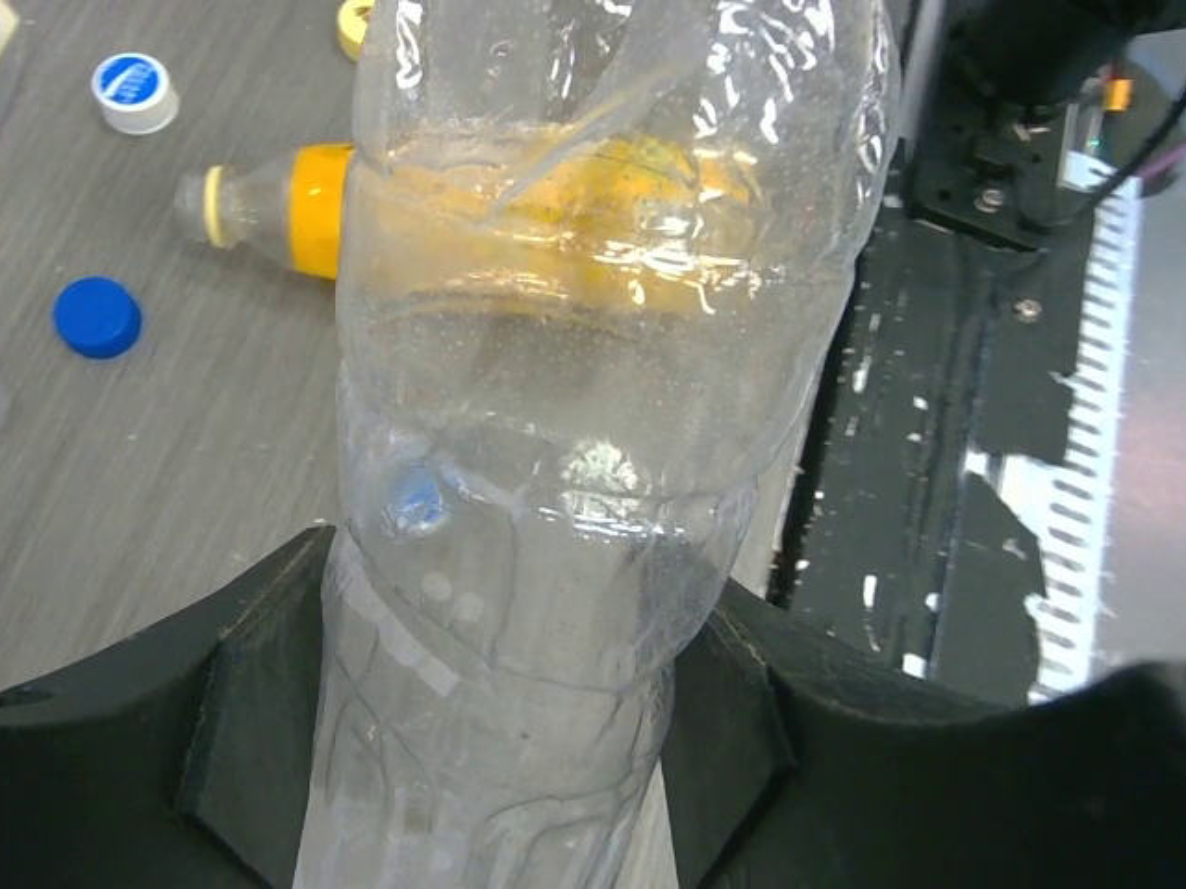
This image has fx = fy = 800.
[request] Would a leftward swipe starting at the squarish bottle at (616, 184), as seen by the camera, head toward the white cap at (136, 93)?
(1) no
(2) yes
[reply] (2)
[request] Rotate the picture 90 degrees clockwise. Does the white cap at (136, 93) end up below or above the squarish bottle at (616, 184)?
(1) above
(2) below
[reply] (1)
